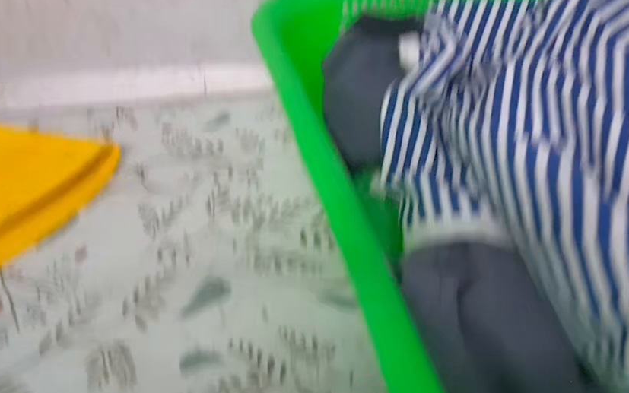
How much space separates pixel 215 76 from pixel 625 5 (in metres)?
0.351

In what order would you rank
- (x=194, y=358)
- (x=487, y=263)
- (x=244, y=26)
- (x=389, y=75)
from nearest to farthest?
(x=487, y=263) → (x=194, y=358) → (x=389, y=75) → (x=244, y=26)

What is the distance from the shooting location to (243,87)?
499mm

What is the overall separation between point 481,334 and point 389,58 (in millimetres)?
186

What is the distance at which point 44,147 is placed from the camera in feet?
1.314

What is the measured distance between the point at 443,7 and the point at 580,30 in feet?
0.325

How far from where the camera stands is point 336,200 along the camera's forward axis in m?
0.213

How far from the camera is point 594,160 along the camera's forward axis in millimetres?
211

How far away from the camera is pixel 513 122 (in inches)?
9.16

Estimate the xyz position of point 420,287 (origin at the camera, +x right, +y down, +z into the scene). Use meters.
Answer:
(0.048, 0.038, 0.220)

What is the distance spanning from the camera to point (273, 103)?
452mm

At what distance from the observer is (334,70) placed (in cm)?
35.2

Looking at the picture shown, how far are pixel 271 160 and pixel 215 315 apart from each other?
0.433ft

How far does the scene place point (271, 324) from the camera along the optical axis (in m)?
0.289

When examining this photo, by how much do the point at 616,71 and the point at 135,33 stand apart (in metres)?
0.390

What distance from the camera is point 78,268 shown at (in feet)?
1.101

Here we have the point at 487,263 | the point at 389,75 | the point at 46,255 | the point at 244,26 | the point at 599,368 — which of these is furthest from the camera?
the point at 244,26

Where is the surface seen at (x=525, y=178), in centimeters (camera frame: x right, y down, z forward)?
(9.1, -0.7, 20.5)

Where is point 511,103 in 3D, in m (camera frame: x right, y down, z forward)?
(0.100, -0.044, 0.246)

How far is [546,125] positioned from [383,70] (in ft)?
0.414

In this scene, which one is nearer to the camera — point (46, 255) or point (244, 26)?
point (46, 255)

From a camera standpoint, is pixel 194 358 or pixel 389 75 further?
pixel 389 75
